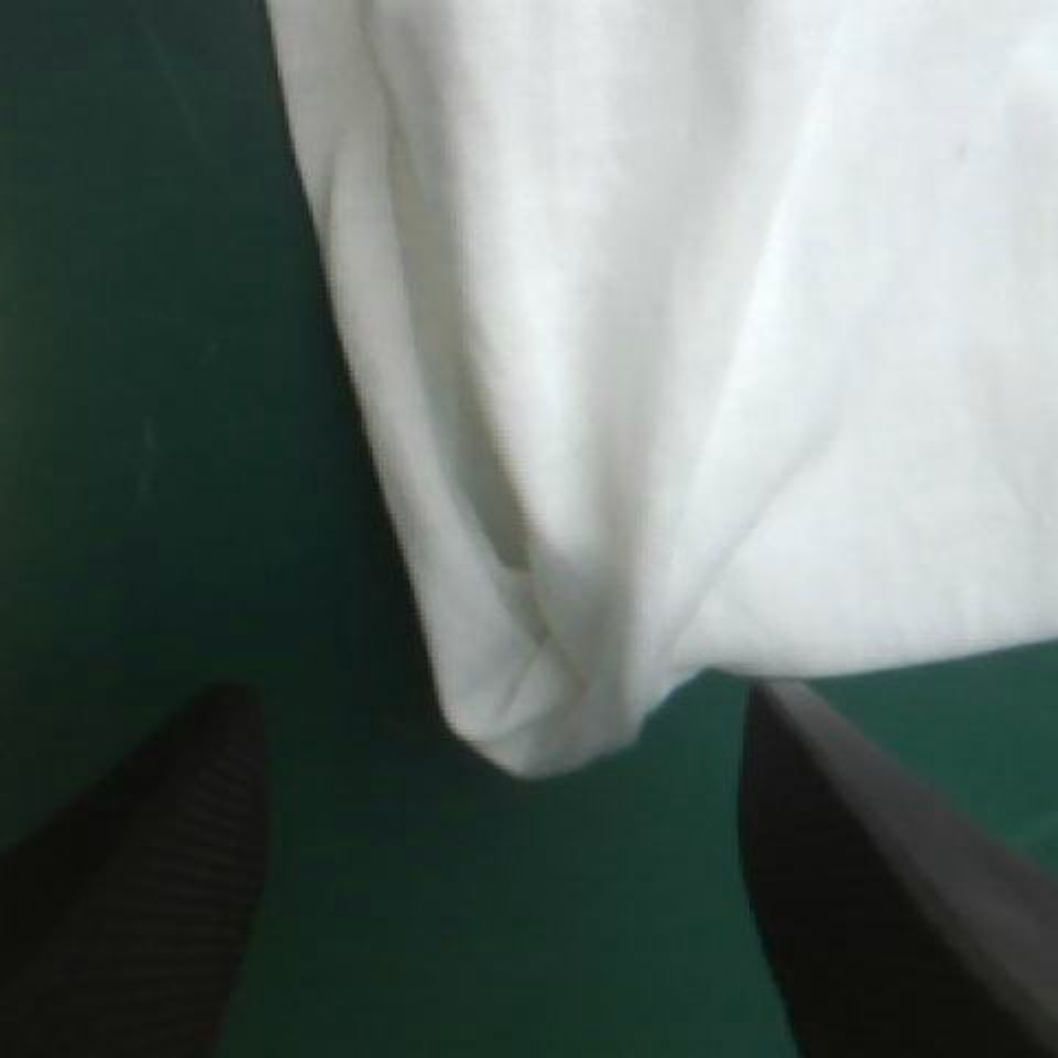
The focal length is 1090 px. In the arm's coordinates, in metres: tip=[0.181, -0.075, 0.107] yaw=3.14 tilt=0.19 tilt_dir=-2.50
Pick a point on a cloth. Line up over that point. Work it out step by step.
Cloth: at (779, 329)
Where the gripper would land: (498, 709)
Gap right in the picture ≈ 0.031 m
Gap up in the picture ≈ 0.045 m
Picture right, in the arm's axes = (cos(yaw), sin(yaw)) = (cos(3.14), sin(3.14)) = (-1.000, 0.002)
Picture up, in the arm's axes = (-sin(yaw), cos(yaw)) = (-0.002, -1.000)
Move = gap right * picture right + gap up * picture up = 0.031 * (-1.000, 0.002) + 0.045 * (-0.002, -1.000) = (-0.031, -0.045) m
Target = tip + move = (0.181, -0.075) + (-0.031, -0.045) = (0.150, -0.120) m
Distance to move = sqrt((-0.031)^2 + (-0.045)^2) = 0.055 m
Lined up before moving (within 0.02 m)? 0.055 >= 0.02, so no
